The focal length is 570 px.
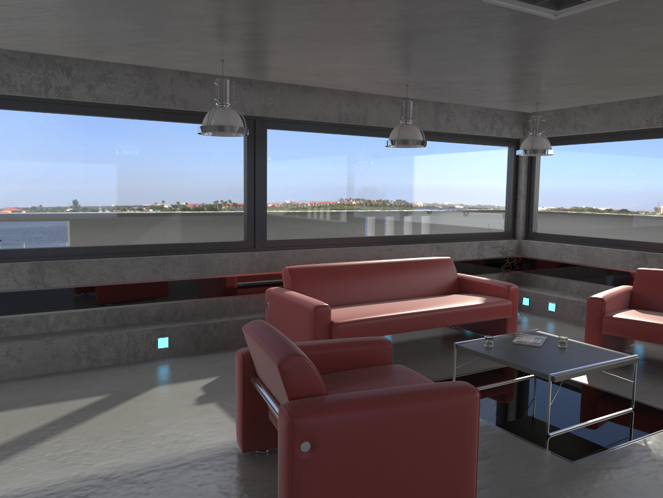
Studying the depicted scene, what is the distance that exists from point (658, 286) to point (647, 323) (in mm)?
894

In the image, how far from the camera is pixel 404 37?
3.70 meters

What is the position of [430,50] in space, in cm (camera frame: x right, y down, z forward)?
(69, -139, 401)

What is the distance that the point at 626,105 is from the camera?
7096 millimetres

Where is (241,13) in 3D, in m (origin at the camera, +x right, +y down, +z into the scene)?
(-0.50, -1.32, 3.23)

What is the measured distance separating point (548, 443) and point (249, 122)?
435 centimetres

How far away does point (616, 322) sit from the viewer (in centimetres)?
539

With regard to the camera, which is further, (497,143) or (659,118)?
(497,143)

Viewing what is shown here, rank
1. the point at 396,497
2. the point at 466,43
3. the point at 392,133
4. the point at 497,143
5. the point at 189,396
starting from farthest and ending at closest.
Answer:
1. the point at 497,143
2. the point at 392,133
3. the point at 189,396
4. the point at 466,43
5. the point at 396,497

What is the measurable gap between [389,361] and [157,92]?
3634mm

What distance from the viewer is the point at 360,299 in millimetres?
6101

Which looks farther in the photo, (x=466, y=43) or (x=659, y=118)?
(x=659, y=118)

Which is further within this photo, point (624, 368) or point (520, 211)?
point (520, 211)

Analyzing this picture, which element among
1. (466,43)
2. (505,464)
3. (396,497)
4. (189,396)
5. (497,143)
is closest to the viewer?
(396,497)

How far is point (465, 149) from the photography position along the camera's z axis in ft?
26.5

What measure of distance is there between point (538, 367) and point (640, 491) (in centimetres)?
104

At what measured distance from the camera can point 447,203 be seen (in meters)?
8.00

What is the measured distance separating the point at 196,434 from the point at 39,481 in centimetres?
98

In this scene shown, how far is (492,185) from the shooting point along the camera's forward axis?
842cm

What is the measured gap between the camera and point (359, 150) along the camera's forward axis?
7.16 meters

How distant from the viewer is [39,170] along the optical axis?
5.36 meters

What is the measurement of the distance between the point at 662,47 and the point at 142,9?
11.0 ft

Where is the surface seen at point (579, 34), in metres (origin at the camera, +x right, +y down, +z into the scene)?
(1.54, -1.33, 3.57)
